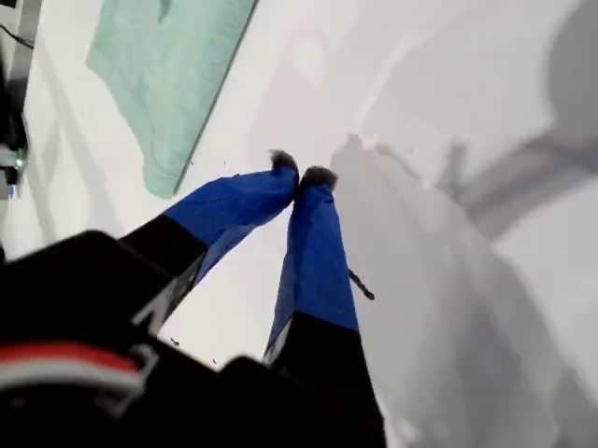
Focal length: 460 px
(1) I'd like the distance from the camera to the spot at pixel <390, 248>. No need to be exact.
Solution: About 19 cm.
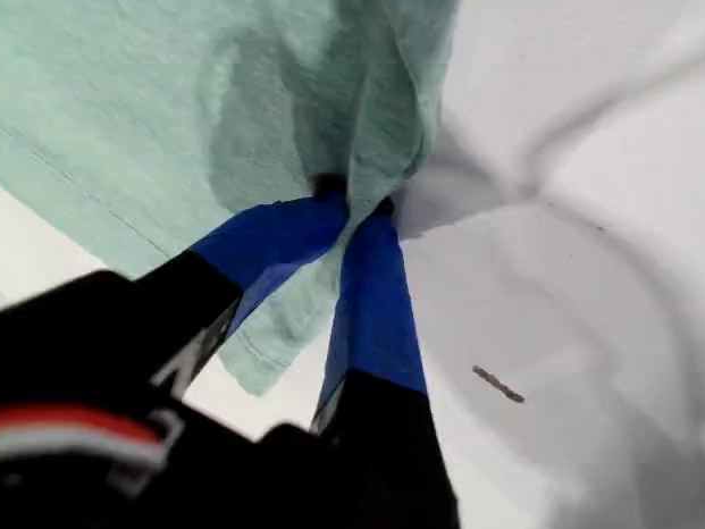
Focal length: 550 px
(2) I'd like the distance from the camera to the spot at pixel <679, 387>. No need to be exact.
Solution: About 17 cm.
